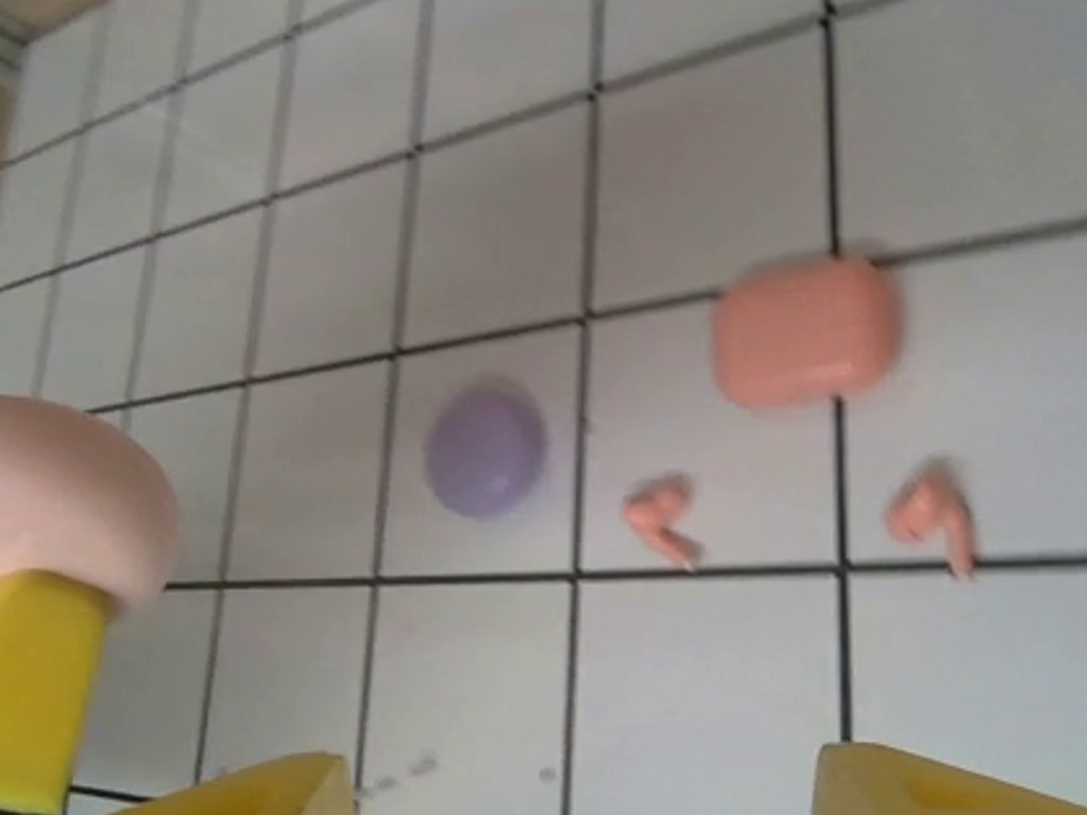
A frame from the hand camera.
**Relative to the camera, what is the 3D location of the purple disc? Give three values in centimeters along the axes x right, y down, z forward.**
-2.7, 0.3, 38.9

